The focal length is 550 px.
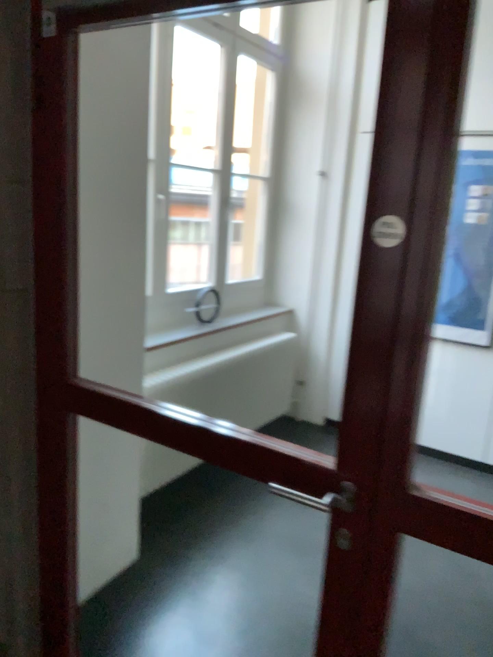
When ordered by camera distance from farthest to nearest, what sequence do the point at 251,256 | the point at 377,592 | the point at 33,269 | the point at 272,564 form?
the point at 251,256 → the point at 272,564 → the point at 33,269 → the point at 377,592

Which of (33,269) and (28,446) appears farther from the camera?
(28,446)

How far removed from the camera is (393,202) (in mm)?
1037

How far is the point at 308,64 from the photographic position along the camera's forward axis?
3873 millimetres

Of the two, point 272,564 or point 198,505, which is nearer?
point 272,564

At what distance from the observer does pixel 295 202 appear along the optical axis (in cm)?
407

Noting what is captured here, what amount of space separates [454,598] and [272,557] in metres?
0.82

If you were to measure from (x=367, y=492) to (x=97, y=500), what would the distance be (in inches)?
57.5

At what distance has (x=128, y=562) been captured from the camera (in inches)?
98.7

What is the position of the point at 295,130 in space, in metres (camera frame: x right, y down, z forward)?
(0.36, -1.38, 3.99)

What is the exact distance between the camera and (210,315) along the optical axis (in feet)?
12.1

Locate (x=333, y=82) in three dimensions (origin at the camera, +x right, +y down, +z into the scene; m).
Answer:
(0.61, -1.64, 3.79)

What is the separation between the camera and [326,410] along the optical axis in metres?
4.05

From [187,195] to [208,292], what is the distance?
50.3 inches

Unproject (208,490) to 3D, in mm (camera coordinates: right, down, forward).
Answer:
(-213, 958, 3133)

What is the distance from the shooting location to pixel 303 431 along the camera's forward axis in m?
4.00

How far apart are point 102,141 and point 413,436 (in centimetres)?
149

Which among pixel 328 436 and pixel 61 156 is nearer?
pixel 61 156

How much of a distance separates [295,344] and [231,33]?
85.3 inches

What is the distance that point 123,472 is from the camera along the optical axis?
7.83 ft

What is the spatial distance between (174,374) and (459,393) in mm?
1952

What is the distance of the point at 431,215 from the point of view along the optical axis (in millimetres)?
997

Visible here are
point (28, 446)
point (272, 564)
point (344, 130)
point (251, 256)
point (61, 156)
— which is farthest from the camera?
point (251, 256)
